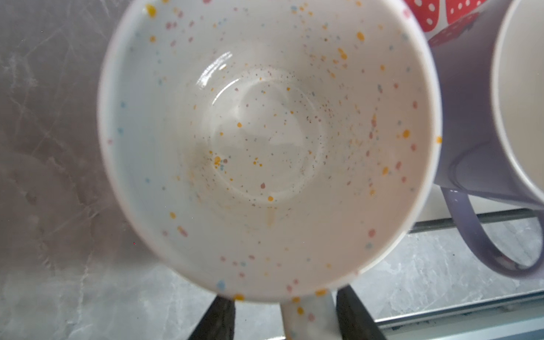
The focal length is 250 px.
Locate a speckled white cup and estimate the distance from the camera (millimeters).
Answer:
(266, 123), 144 millimeters

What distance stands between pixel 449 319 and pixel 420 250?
64mm

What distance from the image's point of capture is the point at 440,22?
6.28 inches

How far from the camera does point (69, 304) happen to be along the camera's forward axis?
16.4 centimetres

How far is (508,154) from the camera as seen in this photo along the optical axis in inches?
3.02

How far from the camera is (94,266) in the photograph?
16.2 cm

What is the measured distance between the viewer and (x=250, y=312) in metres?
0.171

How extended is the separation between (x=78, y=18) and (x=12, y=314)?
0.170m

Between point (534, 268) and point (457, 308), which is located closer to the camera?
point (534, 268)

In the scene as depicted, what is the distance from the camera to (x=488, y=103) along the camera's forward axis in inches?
3.00

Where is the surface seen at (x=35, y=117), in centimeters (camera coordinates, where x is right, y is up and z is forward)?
(-13.9, 3.0, 15.3)

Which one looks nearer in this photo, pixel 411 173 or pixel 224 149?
pixel 411 173

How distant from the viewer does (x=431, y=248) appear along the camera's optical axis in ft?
0.577

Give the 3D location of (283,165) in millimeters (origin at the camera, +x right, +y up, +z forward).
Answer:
(7, 3, 146)

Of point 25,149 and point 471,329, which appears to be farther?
point 471,329

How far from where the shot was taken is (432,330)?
188mm

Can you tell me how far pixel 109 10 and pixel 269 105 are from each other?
0.362ft
